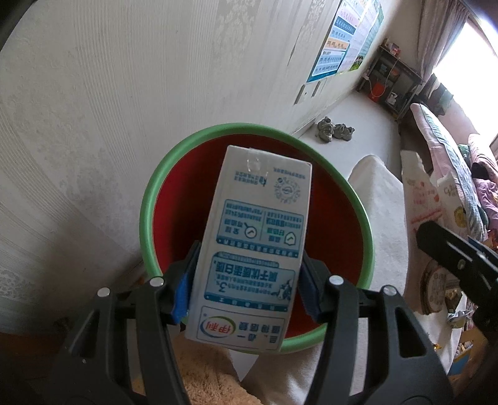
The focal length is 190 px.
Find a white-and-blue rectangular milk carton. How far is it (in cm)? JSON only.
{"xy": [252, 249], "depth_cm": 9.1}
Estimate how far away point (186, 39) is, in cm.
16.4
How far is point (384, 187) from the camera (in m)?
0.277
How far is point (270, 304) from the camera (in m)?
0.083
